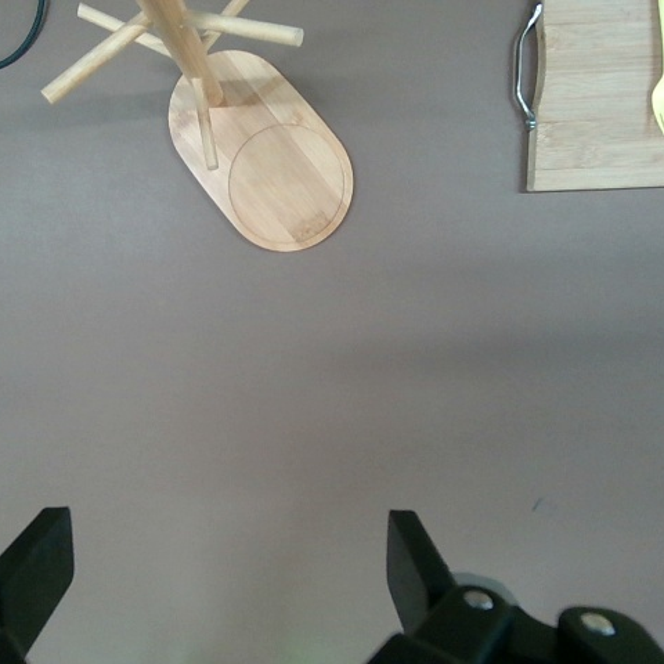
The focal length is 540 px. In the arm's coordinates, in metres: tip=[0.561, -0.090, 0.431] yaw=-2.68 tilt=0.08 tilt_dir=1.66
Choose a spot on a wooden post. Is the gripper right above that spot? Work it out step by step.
Wooden post: at (180, 38)
Going straight down, the gripper lands at: (265, 329)
Error right in the picture ≈ -0.047 m
Error up in the picture ≈ 0.225 m
Picture right, in the arm's axes = (cos(yaw), sin(yaw)) = (cos(-2.68), sin(-2.68)) = (-0.895, -0.445)
Picture up, in the arm's axes = (-sin(yaw), cos(yaw)) = (0.445, -0.895)
Move = error right × picture right + error up × picture up = -0.047 × (-0.895, -0.445) + 0.225 × (0.445, -0.895) = (0.142, -0.180) m
New position = tip + move = (0.561, -0.090) + (0.142, -0.180) = (0.703, -0.270) m
Length of the move = √(0.142² + (-0.180)²) = 0.229 m
Lined up (within 0.02 m)? 0.229 ≥ 0.02, so no
